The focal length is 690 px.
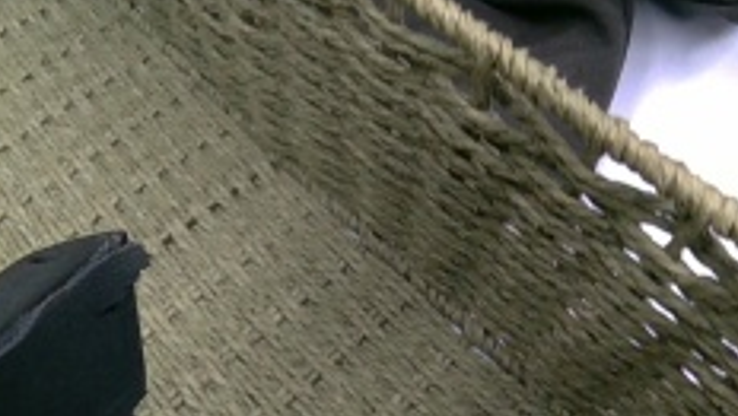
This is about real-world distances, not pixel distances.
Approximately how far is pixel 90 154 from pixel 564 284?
183 millimetres

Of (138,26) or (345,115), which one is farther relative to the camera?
(138,26)

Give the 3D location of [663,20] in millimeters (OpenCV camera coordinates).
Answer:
(128, -81, 294)

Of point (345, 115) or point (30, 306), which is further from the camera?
point (345, 115)

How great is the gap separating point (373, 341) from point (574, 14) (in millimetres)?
153

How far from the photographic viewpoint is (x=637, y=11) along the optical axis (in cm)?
29.7

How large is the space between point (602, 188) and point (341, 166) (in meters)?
0.102

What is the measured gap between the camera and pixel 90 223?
0.245 metres

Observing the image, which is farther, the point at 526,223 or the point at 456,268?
the point at 456,268

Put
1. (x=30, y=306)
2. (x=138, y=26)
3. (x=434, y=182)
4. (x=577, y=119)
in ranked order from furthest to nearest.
(x=138, y=26) → (x=434, y=182) → (x=577, y=119) → (x=30, y=306)

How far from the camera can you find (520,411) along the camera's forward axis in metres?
0.204

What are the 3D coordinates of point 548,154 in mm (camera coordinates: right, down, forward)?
(36, -11, 135)

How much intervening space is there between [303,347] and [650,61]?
7.26 inches

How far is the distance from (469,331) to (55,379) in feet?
0.512

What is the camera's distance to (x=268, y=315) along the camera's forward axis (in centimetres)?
22.4

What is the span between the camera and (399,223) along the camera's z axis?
0.211 m

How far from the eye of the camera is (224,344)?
8.64 inches

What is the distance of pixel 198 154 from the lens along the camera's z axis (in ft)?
0.849

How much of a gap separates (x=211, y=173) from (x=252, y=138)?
0.066ft

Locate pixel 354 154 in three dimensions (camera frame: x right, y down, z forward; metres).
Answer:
(-0.004, -0.015, 0.203)

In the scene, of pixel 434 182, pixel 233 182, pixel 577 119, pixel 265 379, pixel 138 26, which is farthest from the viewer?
pixel 138 26

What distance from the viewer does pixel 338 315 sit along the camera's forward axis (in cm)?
22.3

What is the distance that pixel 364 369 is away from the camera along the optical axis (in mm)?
213
